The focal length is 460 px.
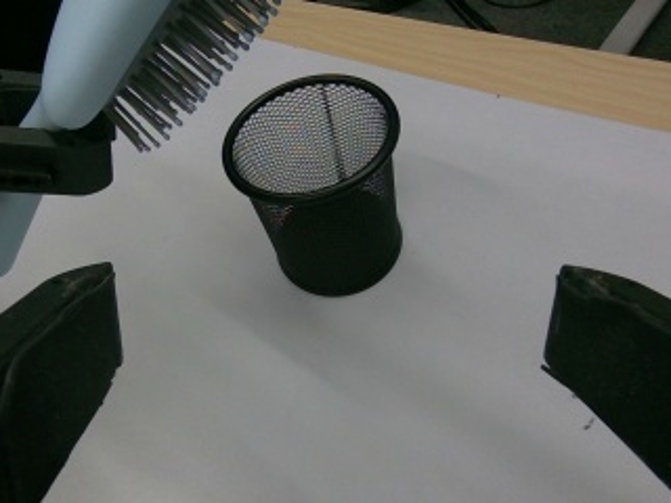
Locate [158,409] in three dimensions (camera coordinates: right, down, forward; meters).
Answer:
(-0.106, 0.095, 0.262)

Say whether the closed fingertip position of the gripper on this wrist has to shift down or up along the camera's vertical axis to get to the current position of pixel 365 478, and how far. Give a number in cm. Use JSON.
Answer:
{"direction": "down", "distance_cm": 10.6}

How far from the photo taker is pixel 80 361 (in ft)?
0.222

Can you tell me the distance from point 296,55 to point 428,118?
157mm

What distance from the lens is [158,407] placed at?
0.863ft

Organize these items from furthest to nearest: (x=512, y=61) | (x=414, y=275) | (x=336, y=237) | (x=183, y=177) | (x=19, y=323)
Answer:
(x=512, y=61) > (x=183, y=177) > (x=414, y=275) > (x=336, y=237) > (x=19, y=323)

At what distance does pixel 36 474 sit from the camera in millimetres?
58

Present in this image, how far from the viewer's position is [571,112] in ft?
1.089

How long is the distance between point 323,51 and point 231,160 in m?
0.284

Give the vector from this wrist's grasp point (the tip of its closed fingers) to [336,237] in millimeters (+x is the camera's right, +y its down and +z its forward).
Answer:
(2, -13, 123)

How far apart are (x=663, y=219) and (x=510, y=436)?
0.156 metres

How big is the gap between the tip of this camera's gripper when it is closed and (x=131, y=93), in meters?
0.075

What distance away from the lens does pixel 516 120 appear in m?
0.337

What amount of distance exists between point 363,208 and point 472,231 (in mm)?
99

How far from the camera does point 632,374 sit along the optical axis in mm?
76

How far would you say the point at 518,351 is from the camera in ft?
0.818

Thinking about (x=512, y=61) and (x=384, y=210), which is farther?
(x=512, y=61)

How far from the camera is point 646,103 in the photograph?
13.89 inches

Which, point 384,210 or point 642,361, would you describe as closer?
point 642,361

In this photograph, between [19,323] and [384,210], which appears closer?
[19,323]

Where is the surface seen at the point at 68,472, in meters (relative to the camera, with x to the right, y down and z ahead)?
(-0.155, 0.128, 0.248)

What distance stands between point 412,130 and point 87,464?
310mm

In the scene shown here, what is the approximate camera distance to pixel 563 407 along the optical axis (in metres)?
0.231

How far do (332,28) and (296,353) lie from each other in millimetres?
365

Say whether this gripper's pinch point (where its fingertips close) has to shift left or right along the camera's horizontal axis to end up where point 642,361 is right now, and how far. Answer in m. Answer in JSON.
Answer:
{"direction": "right", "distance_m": 0.049}

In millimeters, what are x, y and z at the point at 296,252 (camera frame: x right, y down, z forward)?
(-22, 1, 253)

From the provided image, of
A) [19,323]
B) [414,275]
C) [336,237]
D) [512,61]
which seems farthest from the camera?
[512,61]
